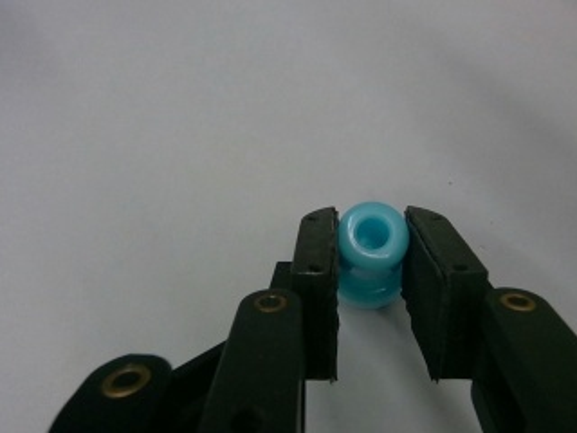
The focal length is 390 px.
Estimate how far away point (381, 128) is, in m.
0.14
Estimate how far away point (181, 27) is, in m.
0.17
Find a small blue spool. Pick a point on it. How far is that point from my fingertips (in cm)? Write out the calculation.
Where the fingertips would meet: pixel (368, 246), depth ≈ 11.2 cm
Small blue spool: pixel (372, 224), depth ≈ 7.8 cm
Forward = object depth − fingertip depth = 7.8 − 11.2 = -3.4 cm
Right of the fingertips ≈ -0.2 cm
Down from the fingertips ≈ -0.7 cm
Distance = √(forward² + right² + down²) = √((-3.4)² + (-0.2)² + (-0.7)²) = 3.5 cm
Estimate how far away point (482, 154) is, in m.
0.14
